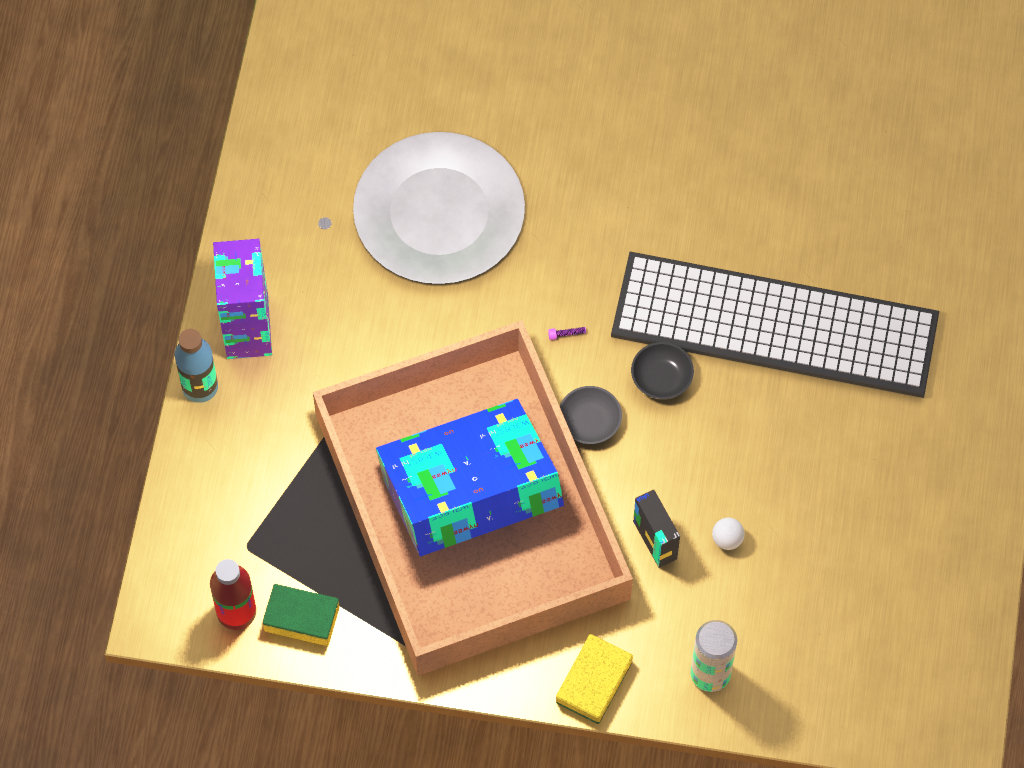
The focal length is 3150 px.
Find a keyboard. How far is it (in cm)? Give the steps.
Location: (776, 324)
Edge pixels: (620, 294), (931, 354)
Apparent size = sqrt((931 - 620)^2 + (354 - 294)^2) = 317 px
Actual size ≈ 43.1 cm
Depth = focal length * actual size / apparent size = 3150 * 43.1 / 317 = 428.3 cm
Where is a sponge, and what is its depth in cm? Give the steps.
Location: (301, 614)
Edge pixels: (267, 606), (335, 622)
Apparent size = sqrt((335 - 267)^2 + (622 - 606)^2) = 70 px
Actual size ≈ 9.1 cm
Depth = focal length * actual size / apparent size = 3150 * 9.1 / 70 = 409.5 cm
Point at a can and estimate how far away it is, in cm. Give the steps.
Location: (713, 655)
Edge pixels: (693, 652), (733, 659)
Apparent size = sqrt((733 - 693)^2 + (659 - 652)^2) = 41 px
Actual size ≈ 5.2 cm
Depth = focal length * actual size / apparent size = 3150 * 5.2 / 41 = 399.5 cm
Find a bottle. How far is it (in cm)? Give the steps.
Location: (233, 595)
Edge pixels: (213, 598), (252, 590)
Apparent size = sqrt((252 - 213)^2 + (598 - 590)^2) = 40 px
Actual size ≈ 5.1 cm
Depth = focal length * actual size / apparent size = 3150 * 5.1 / 40 = 401.6 cm
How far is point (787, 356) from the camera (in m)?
4.290
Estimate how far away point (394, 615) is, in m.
4.143
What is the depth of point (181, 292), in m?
5.242
